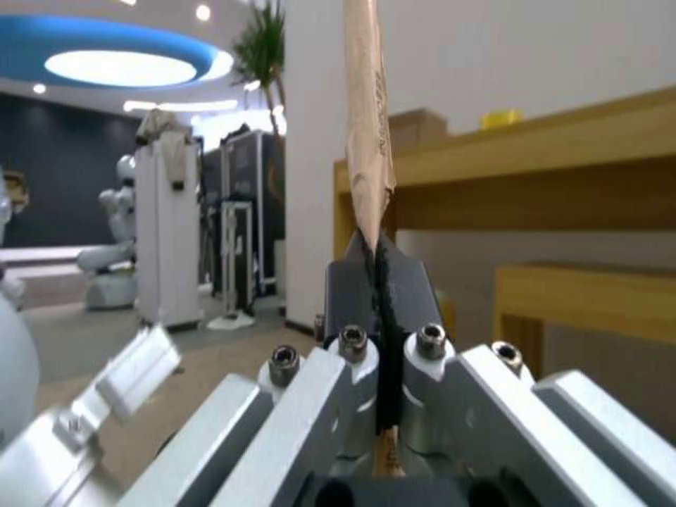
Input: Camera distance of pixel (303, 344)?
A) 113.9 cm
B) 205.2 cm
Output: B
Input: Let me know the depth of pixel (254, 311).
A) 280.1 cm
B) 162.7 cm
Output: A
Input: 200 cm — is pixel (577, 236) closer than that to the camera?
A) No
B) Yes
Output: B
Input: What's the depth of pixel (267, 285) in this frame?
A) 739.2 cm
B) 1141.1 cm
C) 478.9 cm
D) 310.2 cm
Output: D
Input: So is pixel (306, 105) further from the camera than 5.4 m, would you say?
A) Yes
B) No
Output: B
